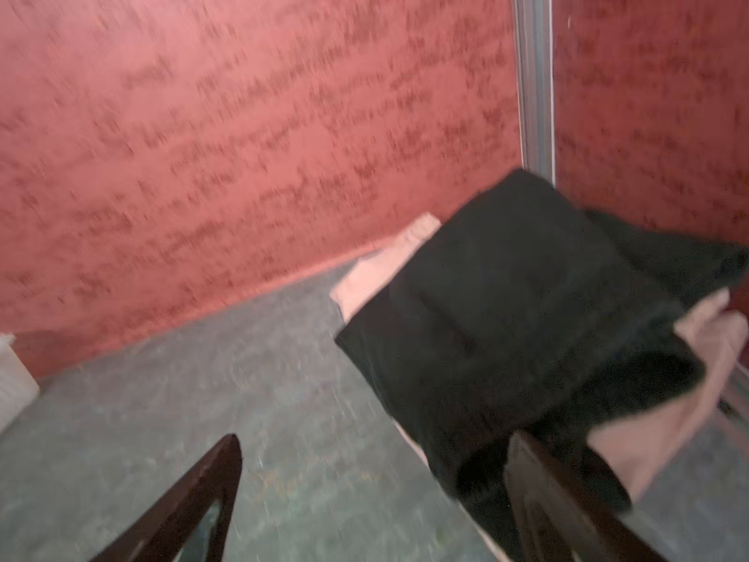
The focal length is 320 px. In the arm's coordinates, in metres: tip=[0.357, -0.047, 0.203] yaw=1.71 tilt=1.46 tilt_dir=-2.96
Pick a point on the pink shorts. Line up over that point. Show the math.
Pink shorts: at (704, 413)
Spot straight below the gripper: below the picture
Error right in the picture ≈ 0.187 m
Error up in the picture ≈ 0.082 m
Picture right, in the arm's axes = (cos(yaw), sin(yaw)) = (cos(1.71), sin(1.71)) = (-0.139, 0.990)
Picture up, in the arm's axes = (-sin(yaw), cos(yaw)) = (-0.990, -0.139)
Move = error right × picture right + error up × picture up = 0.187 × (-0.139, 0.990) + 0.082 × (-0.990, -0.139) = (-0.107, 0.174) m
Goal = tip + move = (0.357, -0.047) + (-0.107, 0.174) = (0.250, 0.127) m
Length of the move = √((-0.107)² + 0.174²) = 0.204 m
Lined up to begin with (within 0.02 m)? 0.204 ≥ 0.02, so no
